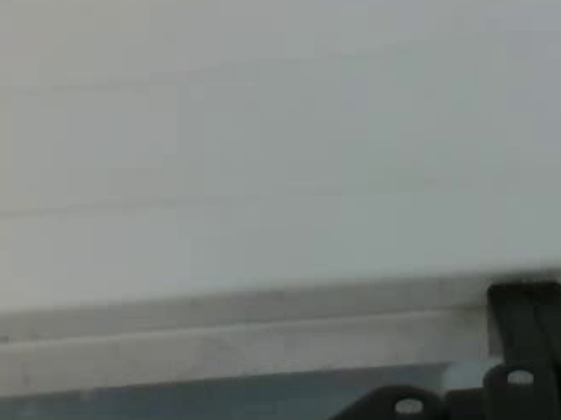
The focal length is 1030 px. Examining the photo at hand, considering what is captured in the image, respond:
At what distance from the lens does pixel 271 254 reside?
21.0 cm

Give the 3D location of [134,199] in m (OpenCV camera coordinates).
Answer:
(-0.031, -0.002, 0.225)

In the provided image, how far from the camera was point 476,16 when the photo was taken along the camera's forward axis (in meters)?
0.227

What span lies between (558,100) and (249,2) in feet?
0.249

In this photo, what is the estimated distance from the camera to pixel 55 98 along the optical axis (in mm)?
243

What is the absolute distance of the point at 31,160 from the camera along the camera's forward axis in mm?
236

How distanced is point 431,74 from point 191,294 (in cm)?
7.0

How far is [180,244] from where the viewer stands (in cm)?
21.6

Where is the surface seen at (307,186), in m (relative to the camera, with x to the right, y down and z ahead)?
(0.006, -0.005, 0.216)

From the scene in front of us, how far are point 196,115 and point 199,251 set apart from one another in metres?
0.034

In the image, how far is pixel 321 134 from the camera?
22.2cm

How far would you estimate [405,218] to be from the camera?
20.7 centimetres

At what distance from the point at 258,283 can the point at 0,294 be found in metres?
0.054

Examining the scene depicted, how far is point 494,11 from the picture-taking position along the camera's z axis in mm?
227

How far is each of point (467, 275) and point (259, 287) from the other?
0.041 m

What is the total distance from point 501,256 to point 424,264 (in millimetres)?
15

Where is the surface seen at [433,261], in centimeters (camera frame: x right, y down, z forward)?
(3.0, 1.0, 20.1)

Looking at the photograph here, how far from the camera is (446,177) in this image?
0.688 feet
